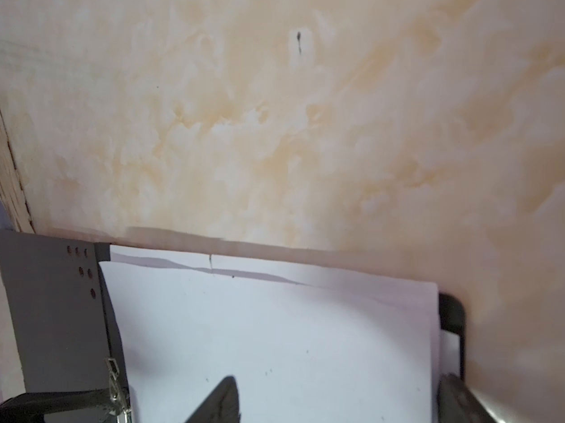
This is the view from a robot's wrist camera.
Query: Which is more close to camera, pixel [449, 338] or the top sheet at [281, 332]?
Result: Pixel [449, 338]
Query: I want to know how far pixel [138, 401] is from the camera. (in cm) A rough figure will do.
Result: 24 cm
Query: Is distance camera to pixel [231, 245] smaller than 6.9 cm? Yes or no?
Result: No
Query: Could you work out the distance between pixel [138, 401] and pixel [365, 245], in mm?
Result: 219 mm
